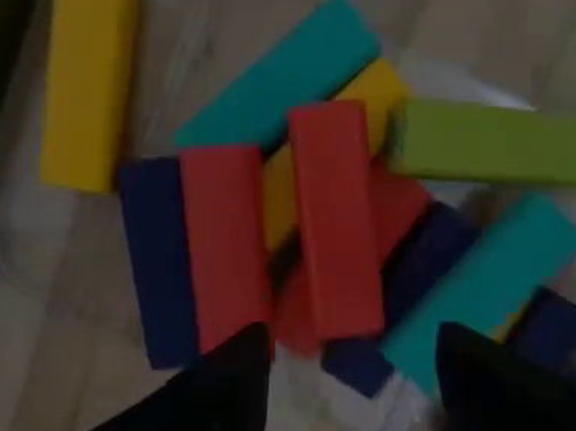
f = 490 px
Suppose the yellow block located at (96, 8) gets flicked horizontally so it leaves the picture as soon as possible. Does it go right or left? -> left
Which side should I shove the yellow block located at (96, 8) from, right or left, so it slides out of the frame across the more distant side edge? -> left
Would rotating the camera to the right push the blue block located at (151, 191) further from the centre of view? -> yes
